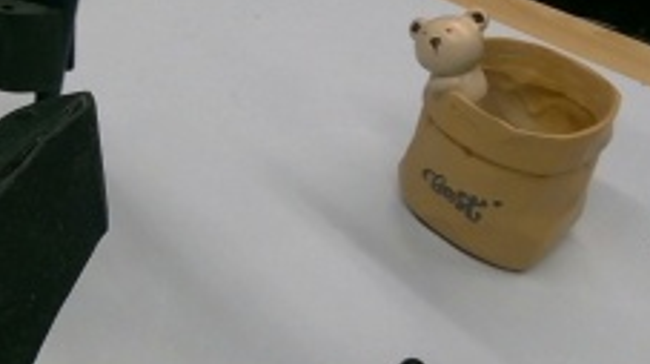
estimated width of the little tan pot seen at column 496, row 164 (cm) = 7
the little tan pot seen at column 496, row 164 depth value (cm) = 24
